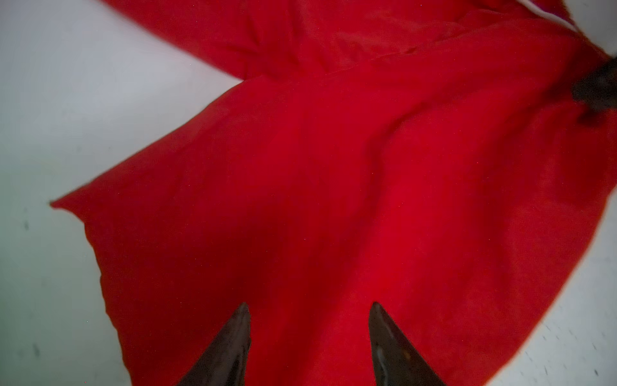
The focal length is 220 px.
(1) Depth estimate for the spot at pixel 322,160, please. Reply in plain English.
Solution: The spot at pixel 322,160 is at a depth of 20 cm.
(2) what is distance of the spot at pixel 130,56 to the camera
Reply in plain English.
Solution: The distance between the lens and the spot at pixel 130,56 is 24 cm.
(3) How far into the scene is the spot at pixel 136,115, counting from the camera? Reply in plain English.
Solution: Along the camera's viewing axis, the spot at pixel 136,115 is 22 cm out.
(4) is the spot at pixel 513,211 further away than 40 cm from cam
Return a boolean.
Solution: false
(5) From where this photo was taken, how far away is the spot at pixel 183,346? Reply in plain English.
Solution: The camera is separated from the spot at pixel 183,346 by 17 cm.
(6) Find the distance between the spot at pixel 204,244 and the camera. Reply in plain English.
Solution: The estimated depth of the spot at pixel 204,244 from the camera is 18 cm.
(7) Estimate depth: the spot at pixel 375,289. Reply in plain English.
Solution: In camera coordinates, the spot at pixel 375,289 has a depth of 18 cm.
